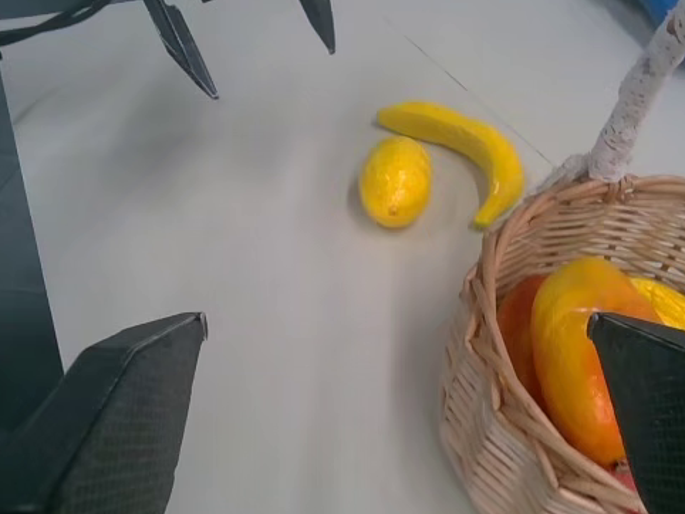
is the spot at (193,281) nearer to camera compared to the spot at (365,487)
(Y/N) N.
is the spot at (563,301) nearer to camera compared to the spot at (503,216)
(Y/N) Y.
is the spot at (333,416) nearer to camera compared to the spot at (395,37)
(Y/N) Y.
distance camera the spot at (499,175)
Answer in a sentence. The spot at (499,175) sits 41.4 cm from the camera.
